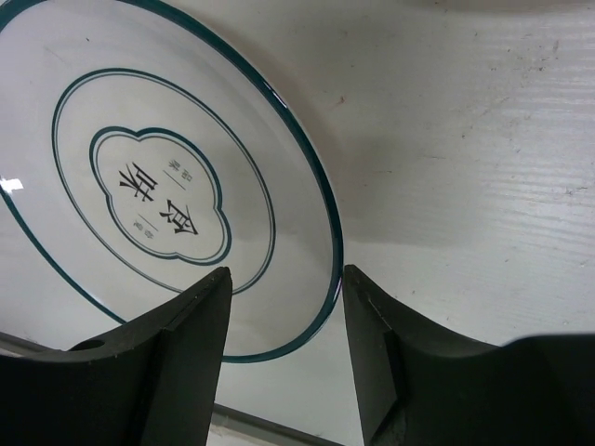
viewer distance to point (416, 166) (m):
0.134
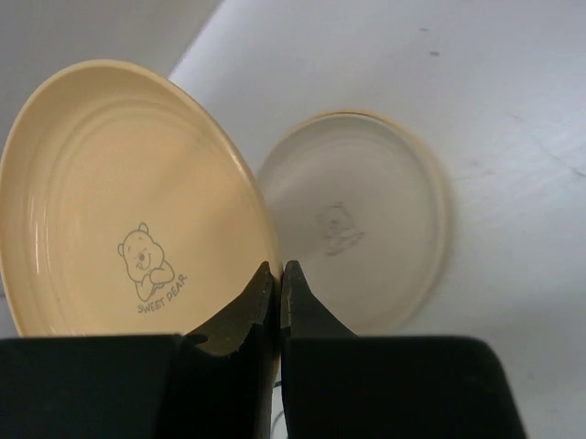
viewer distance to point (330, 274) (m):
0.334
